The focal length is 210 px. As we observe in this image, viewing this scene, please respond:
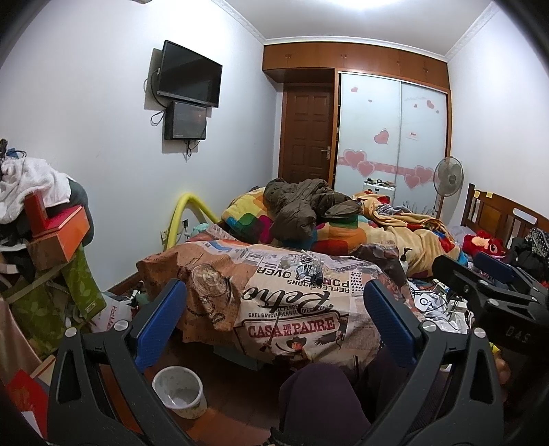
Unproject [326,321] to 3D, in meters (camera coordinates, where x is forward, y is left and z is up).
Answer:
(0.548, -0.150, -0.290)

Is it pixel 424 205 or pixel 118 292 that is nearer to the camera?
pixel 118 292

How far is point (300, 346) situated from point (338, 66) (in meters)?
2.85

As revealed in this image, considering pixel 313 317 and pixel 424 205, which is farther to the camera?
pixel 424 205

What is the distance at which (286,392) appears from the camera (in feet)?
1.09

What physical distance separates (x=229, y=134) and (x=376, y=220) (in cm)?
168.4

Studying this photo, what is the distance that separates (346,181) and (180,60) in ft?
7.23

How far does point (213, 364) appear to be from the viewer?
0.78 m

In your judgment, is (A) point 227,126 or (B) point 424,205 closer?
(A) point 227,126

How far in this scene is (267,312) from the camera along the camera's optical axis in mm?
596

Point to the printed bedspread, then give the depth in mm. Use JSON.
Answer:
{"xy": [292, 309], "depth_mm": 589}

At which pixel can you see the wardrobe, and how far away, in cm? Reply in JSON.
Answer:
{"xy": [387, 130], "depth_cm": 211.6}

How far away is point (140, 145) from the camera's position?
1.10 meters

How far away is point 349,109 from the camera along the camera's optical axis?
2.20 m

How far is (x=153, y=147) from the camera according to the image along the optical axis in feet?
3.98

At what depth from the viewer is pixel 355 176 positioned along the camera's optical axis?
241.1 cm

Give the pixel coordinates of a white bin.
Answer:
(178, 391)

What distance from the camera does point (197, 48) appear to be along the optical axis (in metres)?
1.24

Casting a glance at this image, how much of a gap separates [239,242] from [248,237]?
0.18 metres

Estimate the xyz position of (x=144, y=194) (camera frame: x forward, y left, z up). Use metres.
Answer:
(1.232, 0.883, 0.182)
